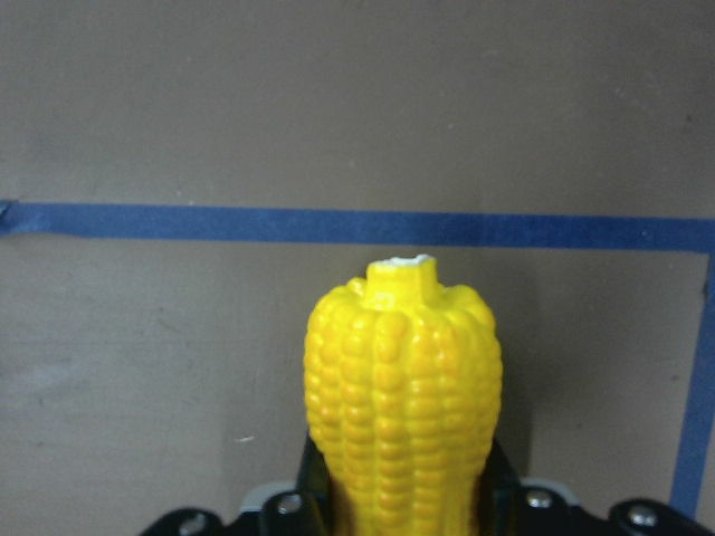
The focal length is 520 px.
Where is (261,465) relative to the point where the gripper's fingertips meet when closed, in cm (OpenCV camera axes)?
(-4.4, 0.6, 0.9)

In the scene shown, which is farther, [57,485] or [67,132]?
[57,485]

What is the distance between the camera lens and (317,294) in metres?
0.158

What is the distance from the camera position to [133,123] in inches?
5.78

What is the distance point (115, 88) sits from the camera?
14.5cm

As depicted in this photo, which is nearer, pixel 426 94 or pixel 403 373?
pixel 403 373

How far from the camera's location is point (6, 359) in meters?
0.161

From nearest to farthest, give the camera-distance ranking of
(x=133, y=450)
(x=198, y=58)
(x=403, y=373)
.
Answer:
(x=403, y=373), (x=198, y=58), (x=133, y=450)

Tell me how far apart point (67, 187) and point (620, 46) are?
0.162m

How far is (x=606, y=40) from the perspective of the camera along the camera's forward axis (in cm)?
14.4

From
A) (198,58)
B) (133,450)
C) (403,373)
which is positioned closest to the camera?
(403,373)

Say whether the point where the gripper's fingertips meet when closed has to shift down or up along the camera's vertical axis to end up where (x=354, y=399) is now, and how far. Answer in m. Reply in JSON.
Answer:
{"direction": "up", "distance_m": 0.028}

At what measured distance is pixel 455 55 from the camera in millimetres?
144

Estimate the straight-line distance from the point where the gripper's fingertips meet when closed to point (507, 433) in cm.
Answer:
3.7

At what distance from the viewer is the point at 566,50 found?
14.4 centimetres

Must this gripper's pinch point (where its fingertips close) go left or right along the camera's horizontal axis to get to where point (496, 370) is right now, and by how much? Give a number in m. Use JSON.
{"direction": "right", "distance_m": 0.022}

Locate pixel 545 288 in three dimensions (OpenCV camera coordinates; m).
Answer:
(0.057, 0.006, 0.158)

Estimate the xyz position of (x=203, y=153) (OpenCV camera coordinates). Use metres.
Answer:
(-0.044, -0.033, 0.149)

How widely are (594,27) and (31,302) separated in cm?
18.2

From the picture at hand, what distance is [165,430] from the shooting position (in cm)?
16.6

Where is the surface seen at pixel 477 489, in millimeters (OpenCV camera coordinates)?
(31, 57, 133)

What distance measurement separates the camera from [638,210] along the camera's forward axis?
0.503 feet

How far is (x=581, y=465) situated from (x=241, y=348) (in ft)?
0.384

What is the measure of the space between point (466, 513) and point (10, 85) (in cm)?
16.8

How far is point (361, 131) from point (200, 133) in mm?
46

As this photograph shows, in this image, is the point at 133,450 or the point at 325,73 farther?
the point at 133,450

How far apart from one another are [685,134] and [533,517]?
0.379ft
